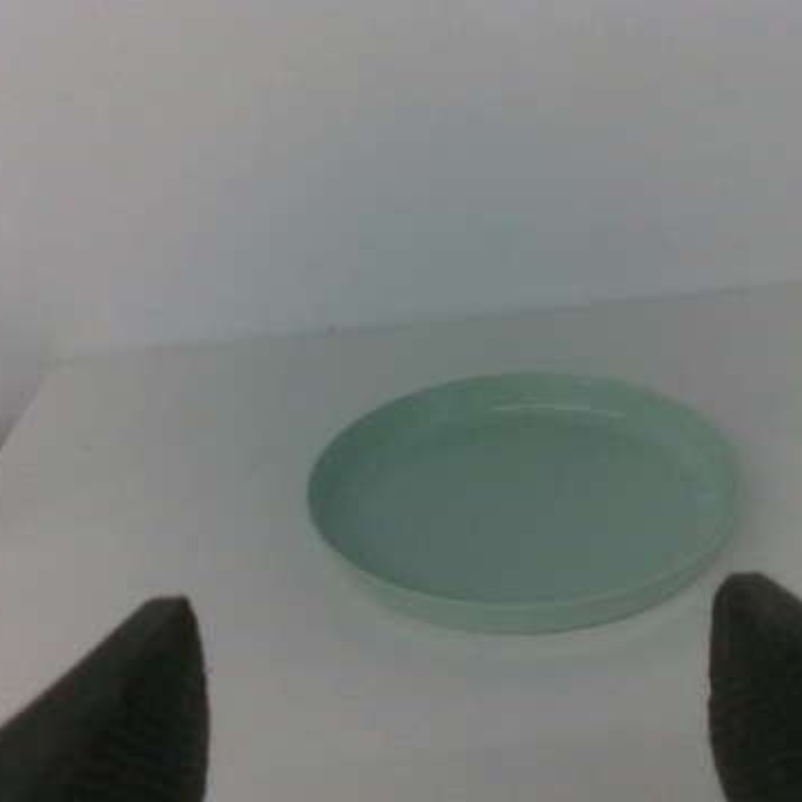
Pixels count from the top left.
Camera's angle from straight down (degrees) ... 64°
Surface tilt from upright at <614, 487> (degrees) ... 90°
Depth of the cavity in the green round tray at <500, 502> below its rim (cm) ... 1.6 cm
